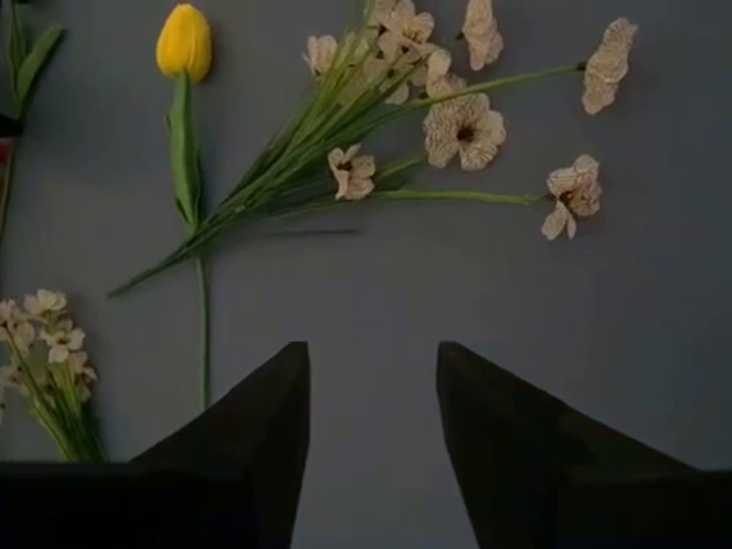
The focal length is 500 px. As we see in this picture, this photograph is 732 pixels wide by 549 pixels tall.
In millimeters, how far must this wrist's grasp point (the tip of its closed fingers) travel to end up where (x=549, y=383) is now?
126

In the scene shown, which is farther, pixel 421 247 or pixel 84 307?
pixel 84 307

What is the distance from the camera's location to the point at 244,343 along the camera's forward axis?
0.301 metres

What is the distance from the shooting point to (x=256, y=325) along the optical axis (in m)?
0.296

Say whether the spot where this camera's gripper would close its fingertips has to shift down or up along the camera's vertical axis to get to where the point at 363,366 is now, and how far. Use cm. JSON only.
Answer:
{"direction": "down", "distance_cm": 2.8}

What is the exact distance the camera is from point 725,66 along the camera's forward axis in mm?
182

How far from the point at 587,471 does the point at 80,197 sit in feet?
1.477

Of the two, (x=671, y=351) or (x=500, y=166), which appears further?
(x=500, y=166)

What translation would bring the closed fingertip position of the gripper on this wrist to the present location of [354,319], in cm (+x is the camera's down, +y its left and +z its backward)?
(0.4, 0.9, -15.0)

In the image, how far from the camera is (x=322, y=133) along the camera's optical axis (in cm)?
25.4

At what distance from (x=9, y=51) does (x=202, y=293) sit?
15.09 inches

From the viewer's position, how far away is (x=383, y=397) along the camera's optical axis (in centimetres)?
25.0

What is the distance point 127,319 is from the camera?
1.204 feet

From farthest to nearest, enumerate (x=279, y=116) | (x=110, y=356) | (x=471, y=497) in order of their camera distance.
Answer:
(x=110, y=356) → (x=279, y=116) → (x=471, y=497)

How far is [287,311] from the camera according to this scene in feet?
0.930

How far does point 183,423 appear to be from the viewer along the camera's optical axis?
1.083 feet

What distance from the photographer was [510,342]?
0.716 ft

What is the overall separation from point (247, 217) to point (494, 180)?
0.470ft

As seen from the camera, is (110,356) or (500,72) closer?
(500,72)

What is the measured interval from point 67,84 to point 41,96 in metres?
0.047

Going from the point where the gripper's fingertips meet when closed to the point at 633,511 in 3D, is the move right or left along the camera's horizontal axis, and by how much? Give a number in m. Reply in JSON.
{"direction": "right", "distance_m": 0.023}

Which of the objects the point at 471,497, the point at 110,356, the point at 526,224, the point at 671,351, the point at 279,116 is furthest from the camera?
the point at 110,356

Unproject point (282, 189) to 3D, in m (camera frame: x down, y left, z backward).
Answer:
(-0.046, 0.045, -0.268)

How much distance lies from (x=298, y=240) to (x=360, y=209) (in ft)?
0.145

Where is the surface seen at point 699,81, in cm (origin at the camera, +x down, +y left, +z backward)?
(-6.9, -11.9, -18.6)

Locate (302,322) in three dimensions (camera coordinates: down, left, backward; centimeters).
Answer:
(2.7, 3.6, -27.7)

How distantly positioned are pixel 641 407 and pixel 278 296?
7.28 inches
